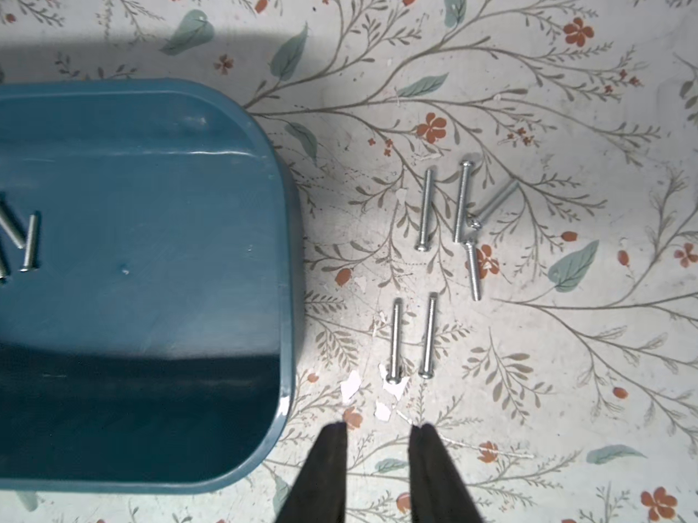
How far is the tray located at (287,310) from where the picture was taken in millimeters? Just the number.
158
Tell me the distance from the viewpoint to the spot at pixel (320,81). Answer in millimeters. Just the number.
210
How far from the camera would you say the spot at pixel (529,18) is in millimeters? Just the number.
186
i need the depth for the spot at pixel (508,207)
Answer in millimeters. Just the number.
200
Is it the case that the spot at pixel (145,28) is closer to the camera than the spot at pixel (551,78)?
no
